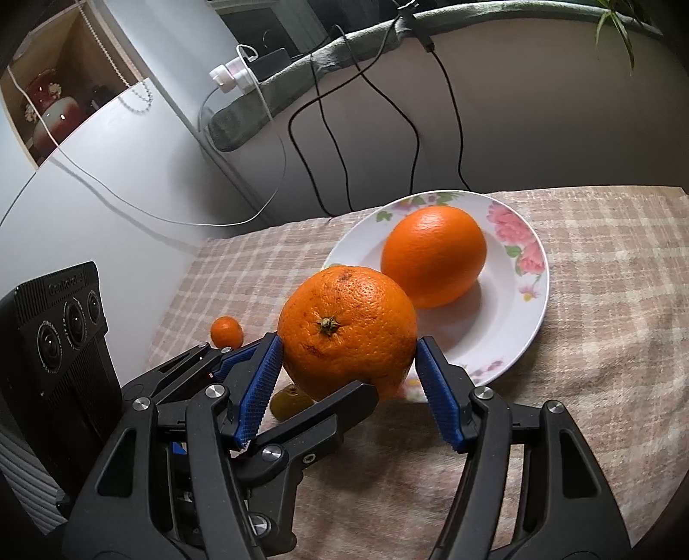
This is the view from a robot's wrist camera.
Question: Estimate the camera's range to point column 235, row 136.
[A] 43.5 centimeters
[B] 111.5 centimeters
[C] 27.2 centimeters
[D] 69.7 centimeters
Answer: A

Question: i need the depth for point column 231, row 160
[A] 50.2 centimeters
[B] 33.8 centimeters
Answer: A

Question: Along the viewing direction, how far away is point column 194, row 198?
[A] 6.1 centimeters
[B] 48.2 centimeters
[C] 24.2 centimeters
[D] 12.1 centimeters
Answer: B

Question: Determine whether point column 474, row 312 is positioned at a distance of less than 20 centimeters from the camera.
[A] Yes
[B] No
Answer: A

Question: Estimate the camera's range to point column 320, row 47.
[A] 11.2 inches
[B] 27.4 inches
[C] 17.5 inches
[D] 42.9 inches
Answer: A

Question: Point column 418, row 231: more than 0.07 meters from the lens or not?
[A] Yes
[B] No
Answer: A

